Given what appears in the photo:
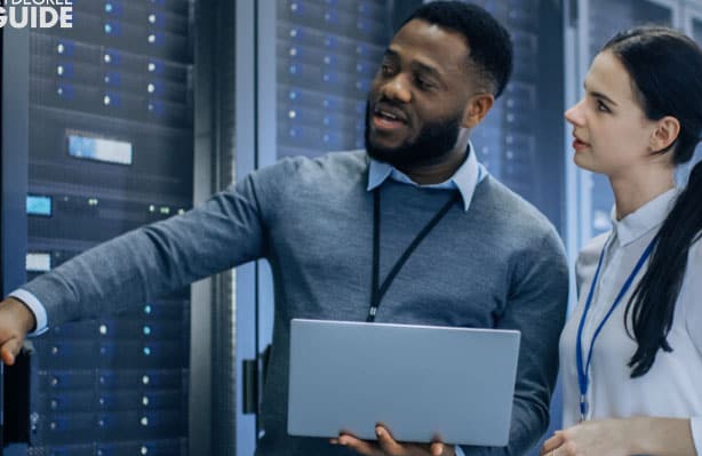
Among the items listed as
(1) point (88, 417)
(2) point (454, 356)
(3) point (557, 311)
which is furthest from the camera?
(1) point (88, 417)

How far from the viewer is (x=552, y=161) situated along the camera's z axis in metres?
3.43

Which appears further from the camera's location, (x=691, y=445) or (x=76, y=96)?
(x=76, y=96)

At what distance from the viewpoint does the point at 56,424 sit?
2.08 m

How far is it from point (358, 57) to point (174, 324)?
95cm

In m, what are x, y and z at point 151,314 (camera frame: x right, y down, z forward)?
(-0.45, 0.20, 2.26)

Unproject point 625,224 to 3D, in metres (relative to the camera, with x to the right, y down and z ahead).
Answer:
(0.46, -0.01, 1.67)

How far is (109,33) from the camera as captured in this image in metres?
2.22

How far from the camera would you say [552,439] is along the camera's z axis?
5.16ft

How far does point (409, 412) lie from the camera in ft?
4.98

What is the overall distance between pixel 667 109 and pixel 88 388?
1.30 meters

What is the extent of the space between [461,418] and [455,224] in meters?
0.40

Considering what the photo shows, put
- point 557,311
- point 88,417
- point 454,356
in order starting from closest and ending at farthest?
point 454,356 < point 557,311 < point 88,417

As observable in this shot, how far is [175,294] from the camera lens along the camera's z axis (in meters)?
2.31

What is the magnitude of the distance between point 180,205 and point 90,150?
254 millimetres

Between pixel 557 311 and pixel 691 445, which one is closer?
pixel 691 445

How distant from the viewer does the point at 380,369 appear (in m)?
1.49

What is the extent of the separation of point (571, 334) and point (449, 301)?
0.69 ft

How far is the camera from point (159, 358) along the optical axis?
226 cm

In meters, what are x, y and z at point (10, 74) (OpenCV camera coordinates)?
(-0.65, -0.29, 1.93)

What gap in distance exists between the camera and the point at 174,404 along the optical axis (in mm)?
2286

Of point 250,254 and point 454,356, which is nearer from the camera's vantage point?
point 454,356

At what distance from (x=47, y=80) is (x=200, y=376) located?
0.74 metres
